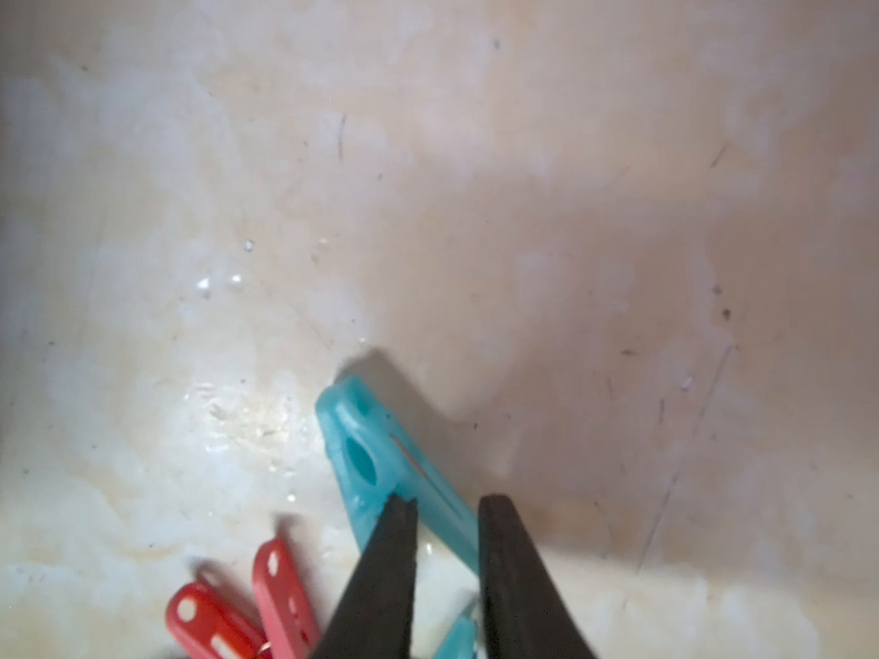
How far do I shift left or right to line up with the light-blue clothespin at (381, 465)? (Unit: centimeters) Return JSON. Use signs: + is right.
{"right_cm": -1.8}
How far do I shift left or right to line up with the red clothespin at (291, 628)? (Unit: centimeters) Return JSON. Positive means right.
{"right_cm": -4.1}
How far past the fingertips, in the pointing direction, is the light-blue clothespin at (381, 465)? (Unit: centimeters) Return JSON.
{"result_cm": 0.7}
